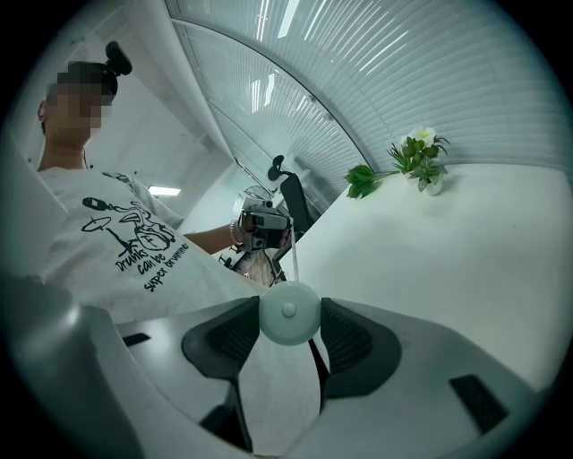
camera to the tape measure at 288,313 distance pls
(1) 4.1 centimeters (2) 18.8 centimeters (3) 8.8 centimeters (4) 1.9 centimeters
(3) 8.8 centimeters
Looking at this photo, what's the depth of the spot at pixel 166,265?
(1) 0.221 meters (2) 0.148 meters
(2) 0.148 meters
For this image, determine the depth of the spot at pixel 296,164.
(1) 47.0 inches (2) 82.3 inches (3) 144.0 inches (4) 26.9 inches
(1) 47.0 inches
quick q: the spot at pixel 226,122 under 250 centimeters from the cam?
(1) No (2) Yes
(2) Yes
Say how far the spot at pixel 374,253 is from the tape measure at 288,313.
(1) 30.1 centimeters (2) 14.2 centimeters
(1) 30.1 centimeters
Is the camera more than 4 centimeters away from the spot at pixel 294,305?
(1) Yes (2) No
(1) Yes
